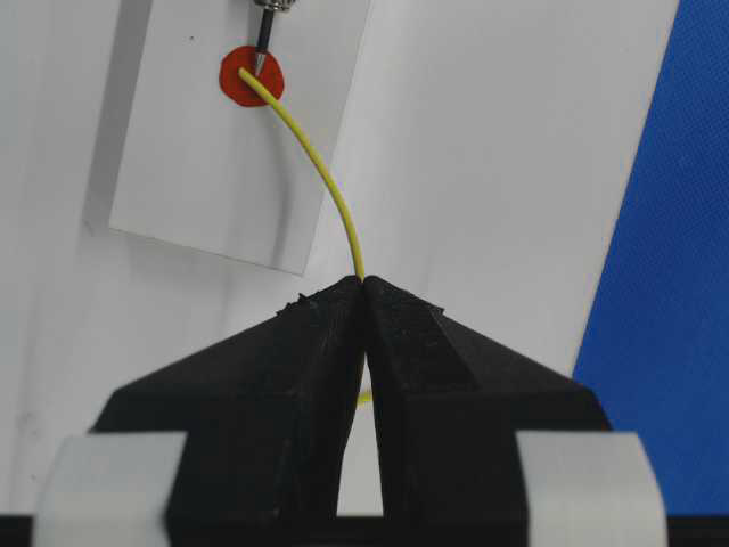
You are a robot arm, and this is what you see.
Q1. Find the soldering iron. Give the pixel, then the depth in centimeters. If something is missing from the image, reply "unknown".
A1. [261, 57], 18.6 cm

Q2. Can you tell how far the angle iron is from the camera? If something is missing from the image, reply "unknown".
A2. unknown

Q3. What's the as-the-crow-flies distance from pixel [134, 311] to pixel [202, 229]?
A3. Looks like 3.9 cm.

